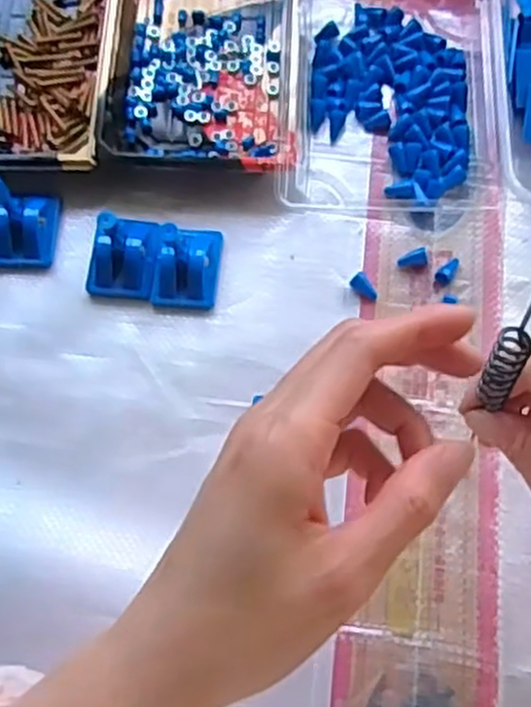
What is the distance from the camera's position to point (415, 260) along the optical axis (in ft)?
1.373

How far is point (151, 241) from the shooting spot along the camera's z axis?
0.420 meters

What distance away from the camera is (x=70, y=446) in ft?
1.319

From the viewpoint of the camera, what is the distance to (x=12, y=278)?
43.7cm

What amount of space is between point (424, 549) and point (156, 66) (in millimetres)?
313

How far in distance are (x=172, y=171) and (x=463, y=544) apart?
9.99 inches

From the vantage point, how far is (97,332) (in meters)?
0.420

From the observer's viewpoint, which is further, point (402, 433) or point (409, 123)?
point (409, 123)

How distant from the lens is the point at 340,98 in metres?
0.451

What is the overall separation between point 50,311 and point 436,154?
228mm

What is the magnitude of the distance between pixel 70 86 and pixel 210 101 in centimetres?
8.2

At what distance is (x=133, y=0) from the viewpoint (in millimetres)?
482

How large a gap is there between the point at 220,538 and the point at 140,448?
0.170 metres

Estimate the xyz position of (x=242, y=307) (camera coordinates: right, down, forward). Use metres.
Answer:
(-0.011, -0.024, 0.420)

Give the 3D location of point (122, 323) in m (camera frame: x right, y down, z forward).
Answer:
(-0.074, -0.016, 0.422)

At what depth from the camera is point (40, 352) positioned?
41.8 centimetres

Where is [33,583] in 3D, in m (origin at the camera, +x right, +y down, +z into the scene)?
(-0.108, 0.108, 0.379)

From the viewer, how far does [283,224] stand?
16.97 inches

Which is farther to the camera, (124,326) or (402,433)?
(124,326)

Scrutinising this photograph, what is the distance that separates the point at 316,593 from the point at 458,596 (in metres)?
0.153

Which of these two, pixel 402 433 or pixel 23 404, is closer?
pixel 402 433
